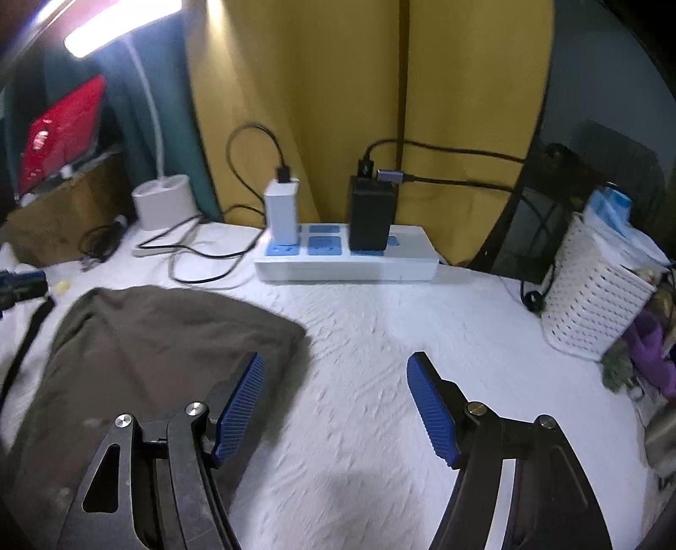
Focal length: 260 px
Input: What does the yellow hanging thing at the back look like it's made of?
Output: It looks like fabric, like a curtain.
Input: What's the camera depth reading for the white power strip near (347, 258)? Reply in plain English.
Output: Approximately 245 mm.
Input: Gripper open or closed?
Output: Open
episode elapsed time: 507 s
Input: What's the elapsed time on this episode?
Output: The elapsed time is 507 s.
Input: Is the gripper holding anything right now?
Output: No, nothing between the fingers
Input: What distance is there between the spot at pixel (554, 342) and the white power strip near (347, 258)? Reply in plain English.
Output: Around 232 mm.
